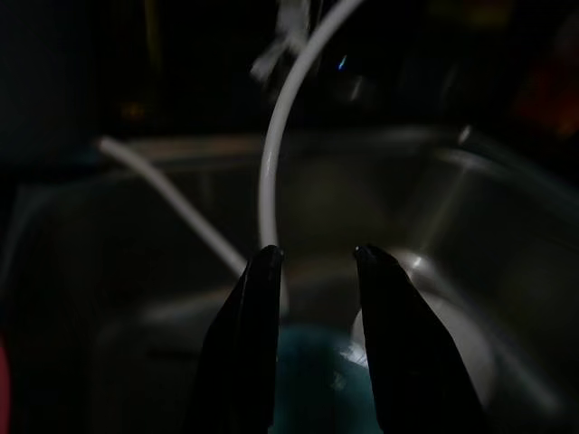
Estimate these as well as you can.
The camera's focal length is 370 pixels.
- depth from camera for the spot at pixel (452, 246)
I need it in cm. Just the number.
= 49.6
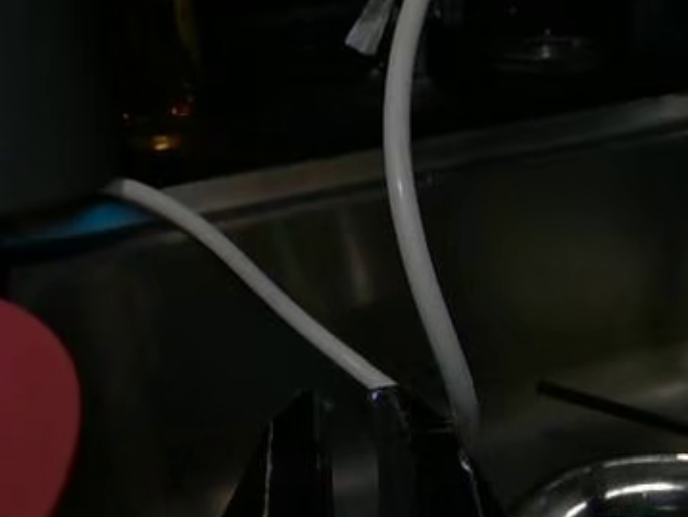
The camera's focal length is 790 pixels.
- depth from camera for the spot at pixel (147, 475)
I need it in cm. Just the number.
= 39.2
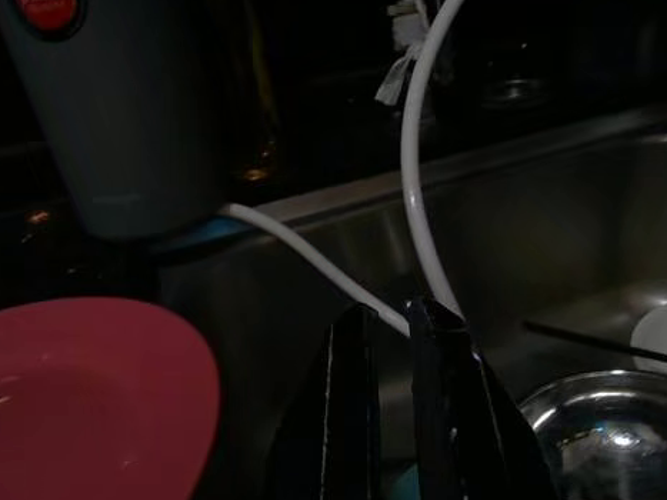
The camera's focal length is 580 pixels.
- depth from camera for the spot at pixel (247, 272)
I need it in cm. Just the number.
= 43.9
